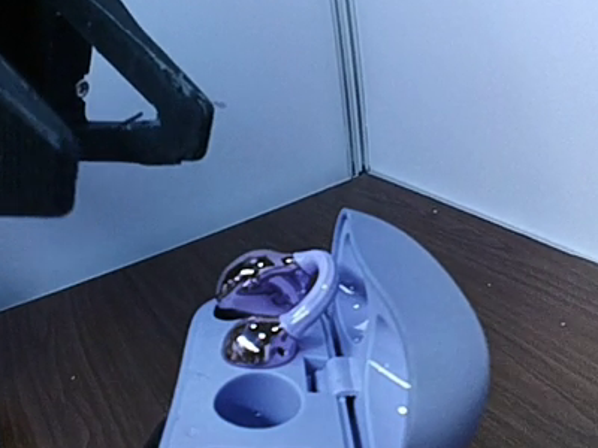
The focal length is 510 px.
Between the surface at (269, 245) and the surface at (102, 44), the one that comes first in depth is the surface at (102, 44).
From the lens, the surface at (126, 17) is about 119 mm away.
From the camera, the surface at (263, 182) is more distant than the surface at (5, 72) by 808 mm.
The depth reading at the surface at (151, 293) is 657 mm.
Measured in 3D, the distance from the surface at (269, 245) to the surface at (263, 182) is 176 mm.
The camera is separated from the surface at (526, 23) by 585 mm.
